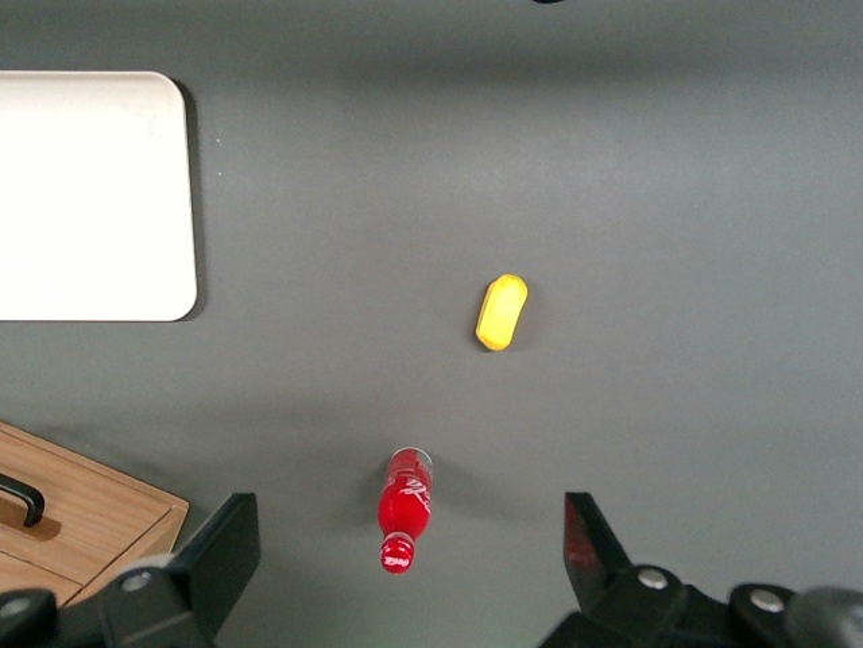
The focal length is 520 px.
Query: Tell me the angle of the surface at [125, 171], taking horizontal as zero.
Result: 0 deg
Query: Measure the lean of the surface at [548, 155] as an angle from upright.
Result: 90 deg
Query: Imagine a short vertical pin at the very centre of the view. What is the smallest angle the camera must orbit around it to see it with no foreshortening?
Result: 82 deg
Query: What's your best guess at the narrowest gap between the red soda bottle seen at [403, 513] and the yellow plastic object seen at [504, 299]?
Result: 5.7 in
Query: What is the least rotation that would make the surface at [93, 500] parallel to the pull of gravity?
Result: 7 deg
